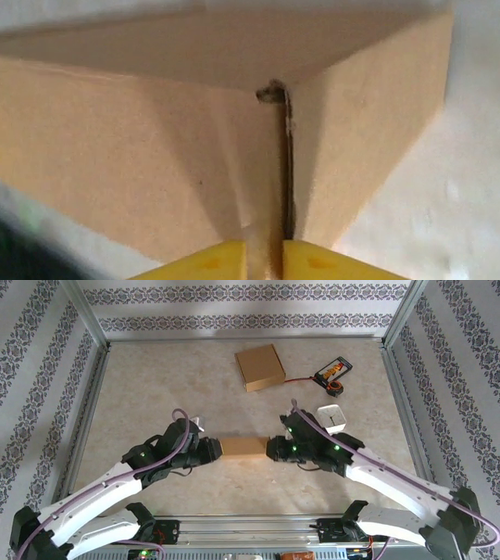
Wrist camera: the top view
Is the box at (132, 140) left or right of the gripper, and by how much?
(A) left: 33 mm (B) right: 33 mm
(A)

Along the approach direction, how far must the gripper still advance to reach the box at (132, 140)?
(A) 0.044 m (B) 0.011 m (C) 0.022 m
(C)

